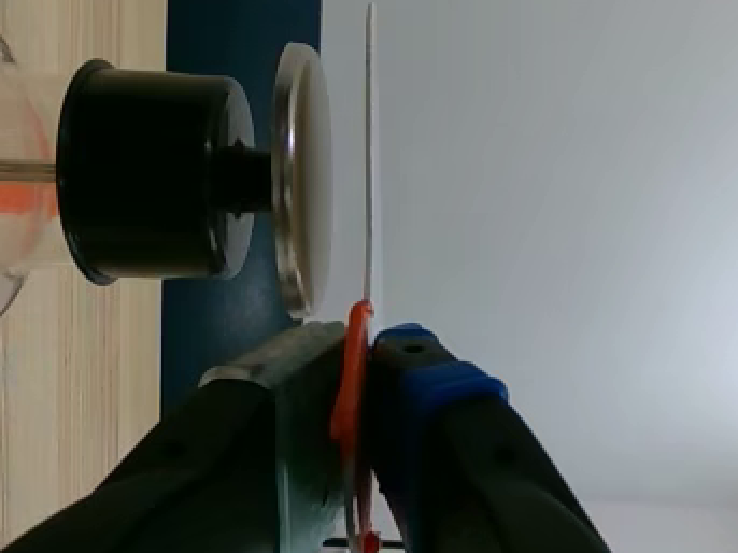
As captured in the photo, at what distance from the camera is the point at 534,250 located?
1498mm

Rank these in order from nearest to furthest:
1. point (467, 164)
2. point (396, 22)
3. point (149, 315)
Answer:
point (149, 315) → point (396, 22) → point (467, 164)

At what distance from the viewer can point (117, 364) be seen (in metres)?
0.491

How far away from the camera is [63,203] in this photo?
5.49 inches

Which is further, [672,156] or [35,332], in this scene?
[672,156]

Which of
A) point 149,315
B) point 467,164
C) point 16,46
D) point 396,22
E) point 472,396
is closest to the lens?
point 472,396

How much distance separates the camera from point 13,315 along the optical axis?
1.233 ft

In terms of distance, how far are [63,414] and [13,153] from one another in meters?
0.313

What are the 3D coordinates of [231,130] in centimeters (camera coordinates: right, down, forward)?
(-2.2, -2.4, 14.3)

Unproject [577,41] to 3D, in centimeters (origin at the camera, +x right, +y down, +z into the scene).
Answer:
(27.8, -31.1, 111.6)

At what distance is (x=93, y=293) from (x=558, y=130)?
93.1 centimetres

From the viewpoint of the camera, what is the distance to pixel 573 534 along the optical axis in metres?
0.075

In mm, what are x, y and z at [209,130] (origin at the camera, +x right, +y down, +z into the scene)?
(-24, -23, 135)

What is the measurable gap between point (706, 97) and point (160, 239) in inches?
46.18

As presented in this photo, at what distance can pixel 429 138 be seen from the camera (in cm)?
129.8

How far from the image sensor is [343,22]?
3.736 ft

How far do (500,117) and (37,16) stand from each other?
0.930 m

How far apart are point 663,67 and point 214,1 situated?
0.742 m

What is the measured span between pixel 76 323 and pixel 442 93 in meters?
0.869

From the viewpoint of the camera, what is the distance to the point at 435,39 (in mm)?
1143

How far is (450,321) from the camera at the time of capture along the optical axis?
1.722 m

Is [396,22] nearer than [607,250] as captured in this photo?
Yes

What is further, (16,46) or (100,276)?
(16,46)
